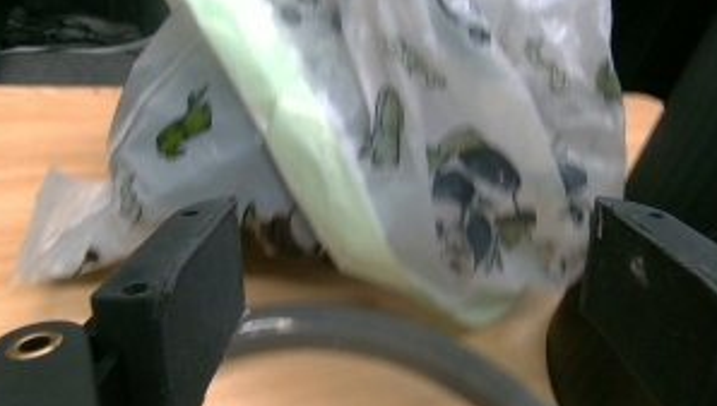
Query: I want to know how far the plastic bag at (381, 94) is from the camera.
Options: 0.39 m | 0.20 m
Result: 0.20 m
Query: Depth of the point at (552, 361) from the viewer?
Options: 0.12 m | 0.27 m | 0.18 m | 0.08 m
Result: 0.27 m
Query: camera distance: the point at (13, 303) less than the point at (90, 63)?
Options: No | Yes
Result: Yes
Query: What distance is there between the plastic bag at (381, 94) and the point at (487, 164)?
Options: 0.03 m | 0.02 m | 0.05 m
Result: 0.05 m
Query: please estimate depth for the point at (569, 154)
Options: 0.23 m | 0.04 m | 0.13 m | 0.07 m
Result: 0.23 m
